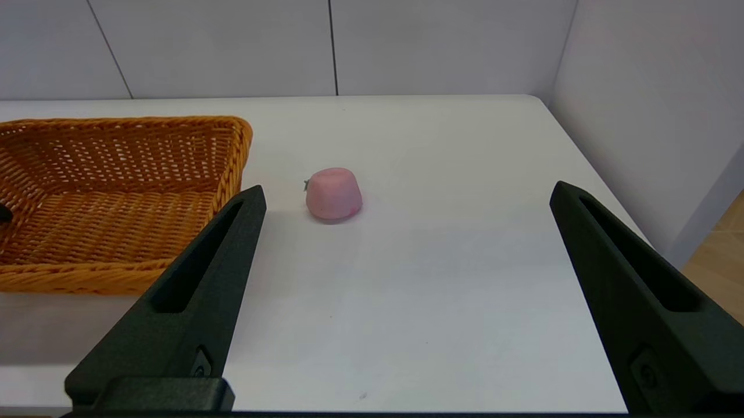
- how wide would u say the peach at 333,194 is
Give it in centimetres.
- Around 6.4 centimetres, I'd say.
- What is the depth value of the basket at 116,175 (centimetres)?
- I'd estimate 47.0 centimetres.
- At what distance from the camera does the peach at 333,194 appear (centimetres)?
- That's 42.6 centimetres.
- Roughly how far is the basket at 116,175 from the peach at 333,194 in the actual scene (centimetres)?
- That's roughly 28.6 centimetres.
